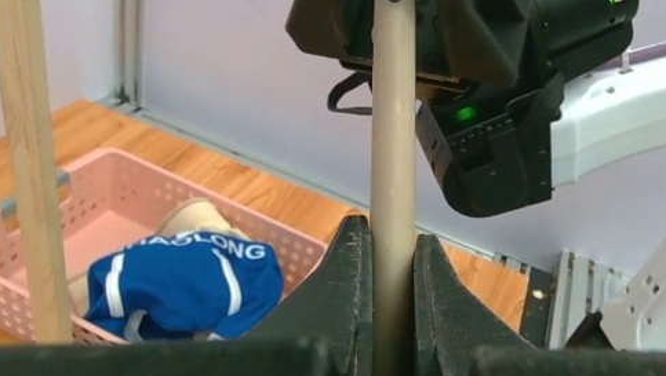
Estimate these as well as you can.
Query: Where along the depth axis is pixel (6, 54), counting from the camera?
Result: The depth is 350 millimeters.
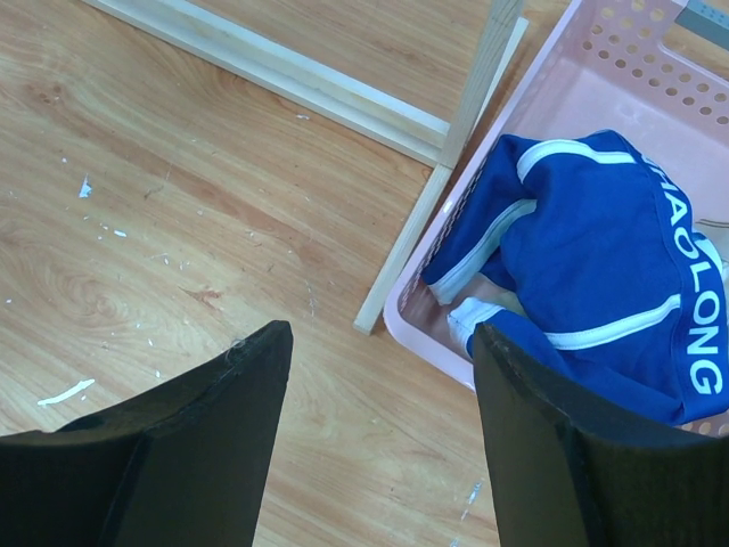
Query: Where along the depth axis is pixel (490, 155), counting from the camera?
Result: The depth is 277 millimeters.
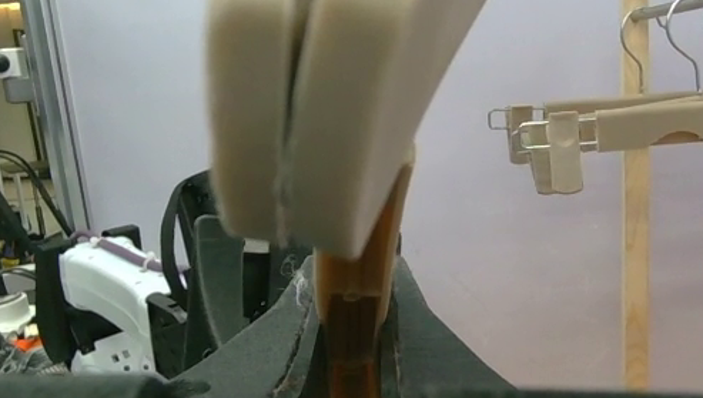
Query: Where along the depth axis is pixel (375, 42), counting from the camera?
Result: The depth is 71 millimeters.
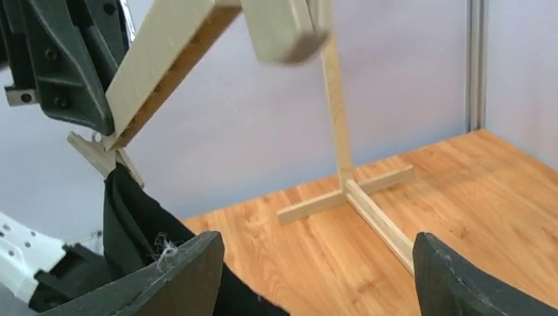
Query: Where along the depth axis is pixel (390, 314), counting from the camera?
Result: The depth is 568 millimeters.
